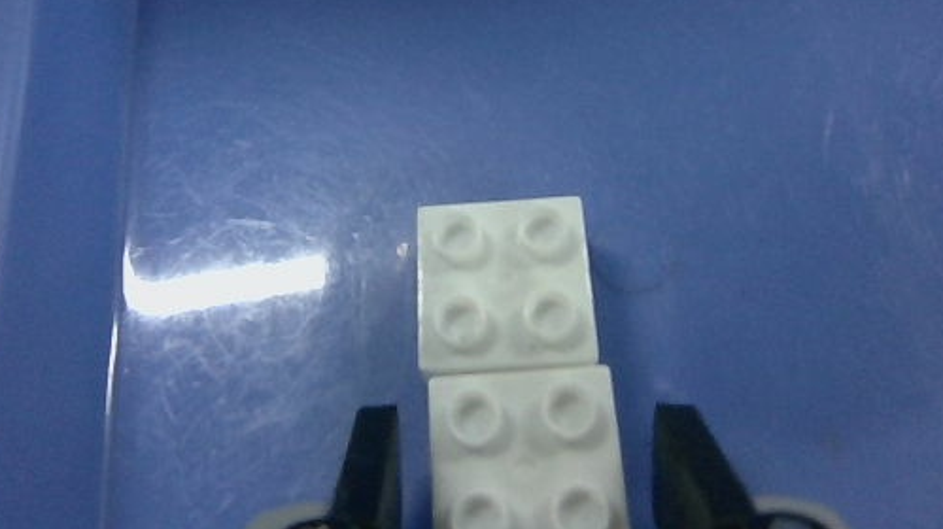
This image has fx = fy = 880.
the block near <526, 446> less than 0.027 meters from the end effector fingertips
Yes
